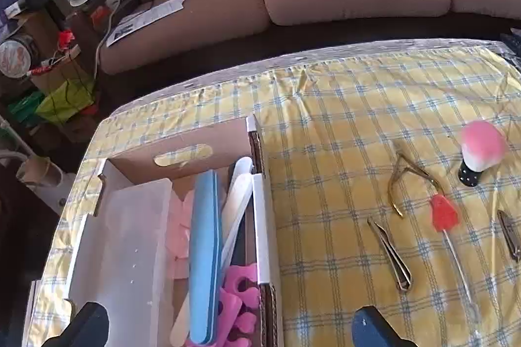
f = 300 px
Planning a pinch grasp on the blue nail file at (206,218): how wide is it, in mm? 27
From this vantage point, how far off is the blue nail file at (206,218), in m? 0.272
